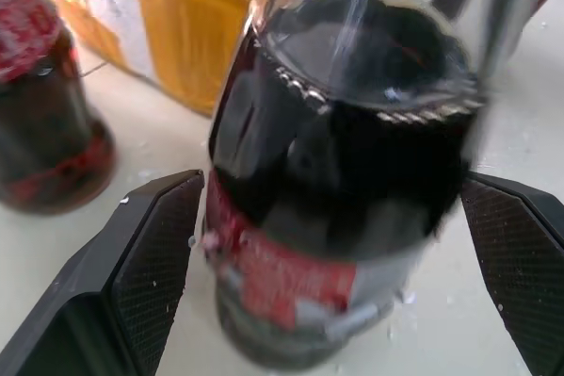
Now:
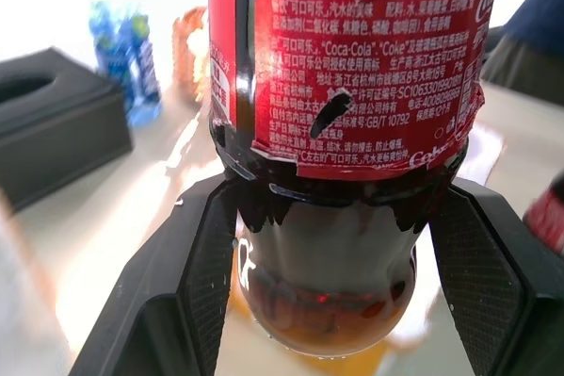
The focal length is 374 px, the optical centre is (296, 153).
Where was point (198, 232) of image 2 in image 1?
on the gripper
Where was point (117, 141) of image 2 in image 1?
out of view
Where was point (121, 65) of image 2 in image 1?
out of view
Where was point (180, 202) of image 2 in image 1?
on the gripper
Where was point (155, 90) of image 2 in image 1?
out of view
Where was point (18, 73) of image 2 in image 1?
out of view
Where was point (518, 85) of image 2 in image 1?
out of view
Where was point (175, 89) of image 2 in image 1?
out of view
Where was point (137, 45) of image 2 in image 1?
out of view
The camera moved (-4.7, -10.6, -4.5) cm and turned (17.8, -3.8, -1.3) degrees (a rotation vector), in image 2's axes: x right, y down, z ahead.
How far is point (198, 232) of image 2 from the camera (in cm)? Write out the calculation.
In image 1: it moves with the camera, so can't triangulate
Depth ≈ 6.9 cm
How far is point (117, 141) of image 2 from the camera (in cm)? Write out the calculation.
In image 1: out of view, so can't triangulate
Depth ≈ 43.4 cm
